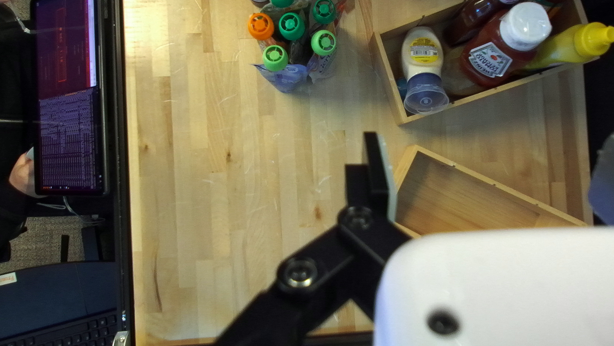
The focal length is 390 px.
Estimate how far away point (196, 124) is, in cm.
63.1
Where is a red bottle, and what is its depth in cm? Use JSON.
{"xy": [497, 53], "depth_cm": 49.6}
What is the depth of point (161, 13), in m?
0.63
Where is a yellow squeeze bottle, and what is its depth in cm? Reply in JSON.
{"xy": [578, 44], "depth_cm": 47.0}
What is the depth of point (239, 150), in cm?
63.2
